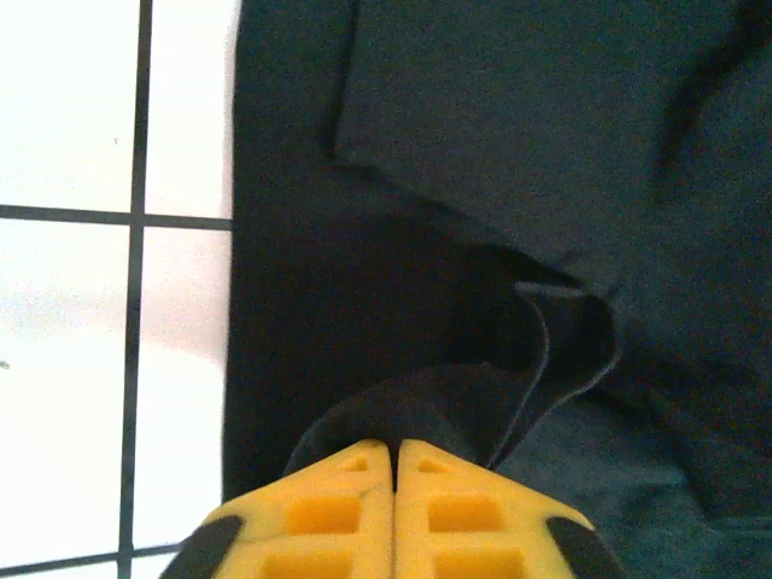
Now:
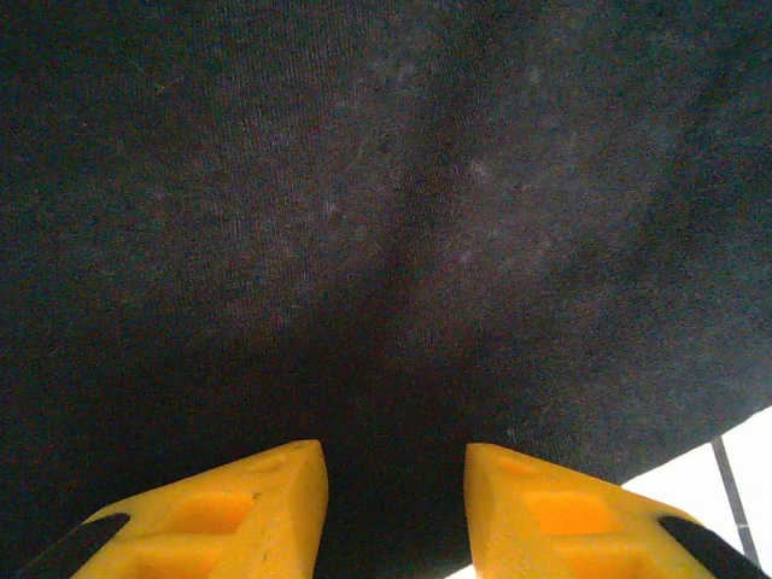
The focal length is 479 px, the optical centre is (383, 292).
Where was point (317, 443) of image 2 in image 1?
on the gripper
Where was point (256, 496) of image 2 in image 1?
on the gripper
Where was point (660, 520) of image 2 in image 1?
on the gripper
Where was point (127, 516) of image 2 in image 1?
on the gripper
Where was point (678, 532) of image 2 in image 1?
on the gripper
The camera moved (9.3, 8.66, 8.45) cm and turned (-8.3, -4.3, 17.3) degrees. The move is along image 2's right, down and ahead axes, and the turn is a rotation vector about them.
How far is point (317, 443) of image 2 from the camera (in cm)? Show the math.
In image 1: it moves with the camera, so can't triangulate
Depth by eye ≈ 9.1 cm
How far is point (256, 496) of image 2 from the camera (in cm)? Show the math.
In image 1: it moves with the camera, so can't triangulate
Depth by eye ≈ 7.0 cm
